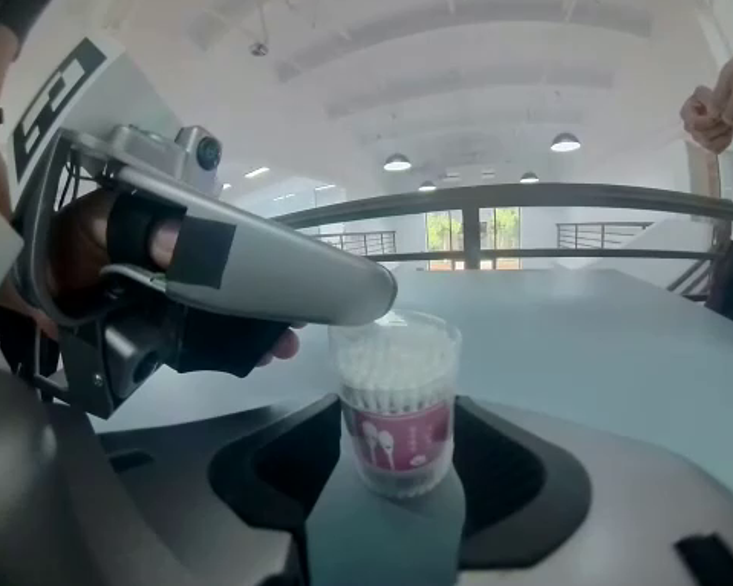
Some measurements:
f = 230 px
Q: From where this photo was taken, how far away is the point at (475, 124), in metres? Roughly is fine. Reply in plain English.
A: Close to 3.6 meters.
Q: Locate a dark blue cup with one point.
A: There isn't a dark blue cup in this view.
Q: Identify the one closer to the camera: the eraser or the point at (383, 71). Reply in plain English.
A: I don't see an eraser.
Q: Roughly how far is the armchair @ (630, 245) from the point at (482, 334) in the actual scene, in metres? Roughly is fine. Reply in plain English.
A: I don't see the armchair anywhere in the frame.
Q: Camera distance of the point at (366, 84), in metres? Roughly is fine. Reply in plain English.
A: The depth is 3.0 meters.
